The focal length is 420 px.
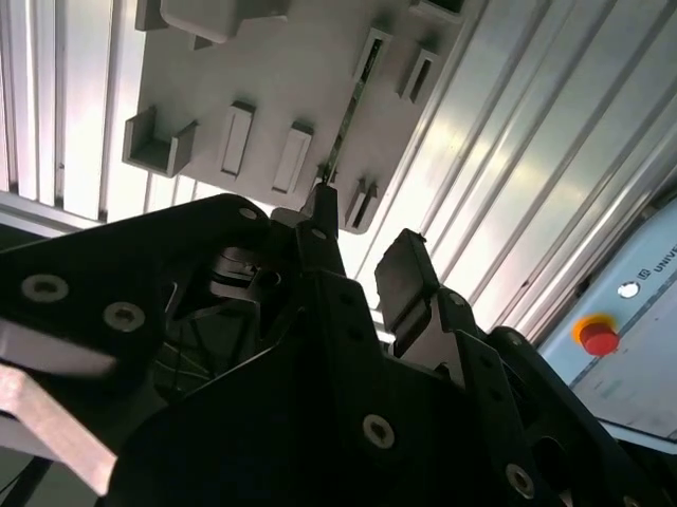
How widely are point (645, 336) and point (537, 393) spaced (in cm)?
37.2

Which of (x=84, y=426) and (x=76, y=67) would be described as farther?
(x=76, y=67)

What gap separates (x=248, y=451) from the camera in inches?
2.45

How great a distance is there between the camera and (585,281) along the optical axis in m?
0.387

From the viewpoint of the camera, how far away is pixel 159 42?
0.297 meters

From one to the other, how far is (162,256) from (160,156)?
0.868 feet

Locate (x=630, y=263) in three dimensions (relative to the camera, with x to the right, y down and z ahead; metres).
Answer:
(0.244, 0.011, 0.344)

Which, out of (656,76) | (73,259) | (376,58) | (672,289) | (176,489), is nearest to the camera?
(176,489)

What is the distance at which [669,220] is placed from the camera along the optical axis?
325 millimetres

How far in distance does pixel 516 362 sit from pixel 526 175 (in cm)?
27.1

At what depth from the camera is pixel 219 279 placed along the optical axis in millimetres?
108

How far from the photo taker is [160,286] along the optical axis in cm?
7.9

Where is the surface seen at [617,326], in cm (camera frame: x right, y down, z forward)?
(25.5, 7.0, 37.7)

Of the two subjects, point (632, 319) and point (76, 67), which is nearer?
point (76, 67)

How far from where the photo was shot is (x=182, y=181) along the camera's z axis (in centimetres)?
36.2

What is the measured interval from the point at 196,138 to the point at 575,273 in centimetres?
35.8

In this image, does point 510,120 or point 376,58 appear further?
point 510,120

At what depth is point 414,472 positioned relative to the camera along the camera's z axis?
0.068 m

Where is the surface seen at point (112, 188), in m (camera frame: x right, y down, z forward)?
(-0.199, -0.055, 0.369)

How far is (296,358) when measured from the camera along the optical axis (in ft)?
0.269

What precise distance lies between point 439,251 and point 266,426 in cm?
33.9

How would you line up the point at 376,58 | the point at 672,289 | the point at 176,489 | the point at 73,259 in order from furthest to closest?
the point at 672,289, the point at 376,58, the point at 73,259, the point at 176,489

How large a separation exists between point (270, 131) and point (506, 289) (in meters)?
0.265
